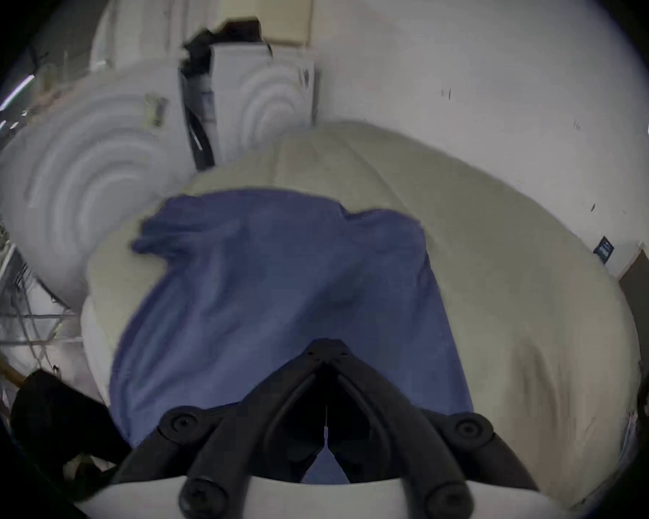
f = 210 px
Q: What's the distance to the point at (428, 226) from the camera position in millimeters?
A: 319 mm
Q: Verify: the point at (380, 261) has smaller depth from the camera than the point at (332, 206).
A: yes
Q: Of the two, the point at (284, 204) and the point at (263, 329), which one is farther back?
A: the point at (284, 204)
Q: What depth would a depth sensor at the camera report for the point at (192, 266) in millimeters?
A: 230 mm
Q: Give me the direct distance from the point at (380, 261) to the point at (332, 206). Report lengths in millimeters.
A: 120 mm
Q: what is distance of the point at (345, 248) to the camera
Report lengths in millimeters.
A: 263 mm
